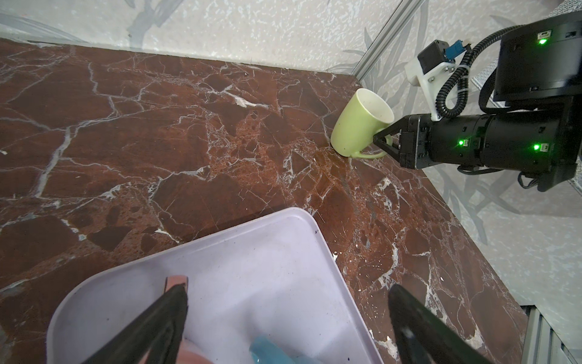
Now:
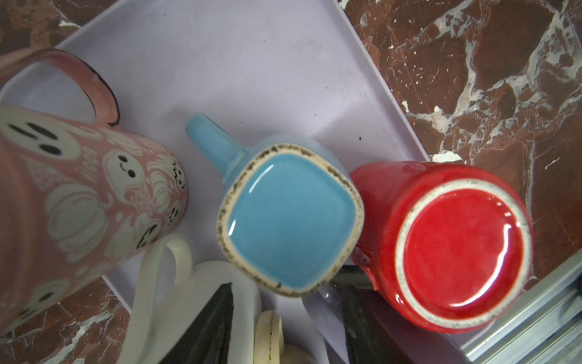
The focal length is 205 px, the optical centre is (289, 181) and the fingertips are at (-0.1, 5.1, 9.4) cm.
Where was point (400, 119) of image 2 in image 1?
[372, 345]
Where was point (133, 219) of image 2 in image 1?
out of view
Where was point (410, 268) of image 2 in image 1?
out of view
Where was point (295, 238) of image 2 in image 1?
out of view
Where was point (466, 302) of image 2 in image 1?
out of view
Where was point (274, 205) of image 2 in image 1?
out of view
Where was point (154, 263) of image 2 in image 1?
out of view
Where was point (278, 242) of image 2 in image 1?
out of view
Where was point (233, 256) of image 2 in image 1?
out of view
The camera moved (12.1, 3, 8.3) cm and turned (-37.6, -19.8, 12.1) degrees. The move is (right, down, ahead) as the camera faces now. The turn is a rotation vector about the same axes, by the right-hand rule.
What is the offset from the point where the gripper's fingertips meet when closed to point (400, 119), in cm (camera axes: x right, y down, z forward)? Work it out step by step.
In image 1: (372, 345)
Lens distortion: small
With the camera's turn undone = (372, 345) rotated by (37.6, 19.8, -12.1) degrees = (460, 173)
Shift in x = 460 - 400 = 60 px
Pixels from centre = 460 - 289 = 171 px
Depth = (focal length * move right - pixels from centre * move ahead) / shift = (205 * 12.1 - 171 * 8.3) / 60 = (2480.5 - 1419.3) / 60 = 1061.2 / 60 = 17.7 cm
Right of the camera: about 9.6 cm
Down from the camera: about -5.0 cm
From the fingertips = (right, down, depth) - fingertips = (9.6, -5.0, 17.7) - (-0.1, 5.1, 9.4) = (9.7, -10.1, 8.3) cm
If I closed now, would that point be between the fingertips? no
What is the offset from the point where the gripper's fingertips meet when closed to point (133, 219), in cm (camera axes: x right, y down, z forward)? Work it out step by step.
In image 1: out of view, so can't triangulate
Estimated depth: about 10.9 cm
Right of the camera: about -8.4 cm
Down from the camera: about 1.9 cm
From the fingertips = (right, down, depth) - fingertips = (-8.4, 1.9, 10.9) - (-0.1, 5.1, 9.4) = (-8.3, -3.2, 1.5) cm
If I closed now, would that point be between the fingertips? no
